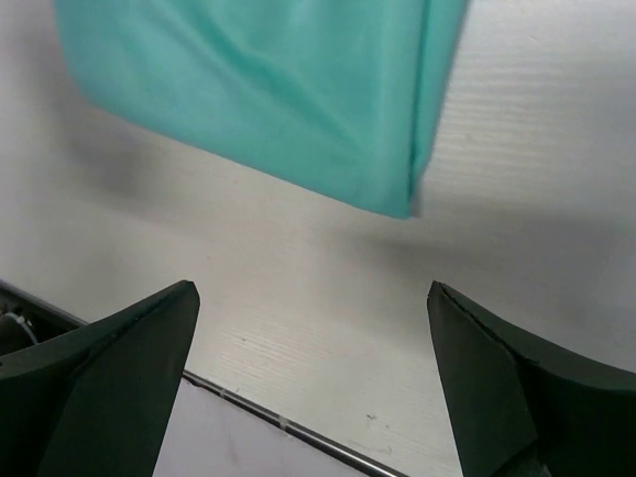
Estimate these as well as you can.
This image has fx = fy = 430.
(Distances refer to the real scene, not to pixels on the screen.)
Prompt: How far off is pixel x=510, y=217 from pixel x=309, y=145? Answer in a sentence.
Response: The 3D distance between pixel x=309, y=145 and pixel x=510, y=217 comes to 0.103 metres.

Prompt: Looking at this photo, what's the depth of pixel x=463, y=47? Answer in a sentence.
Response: The distance between the lens and pixel x=463, y=47 is 0.166 metres.

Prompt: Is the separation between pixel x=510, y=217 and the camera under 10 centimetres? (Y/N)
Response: N

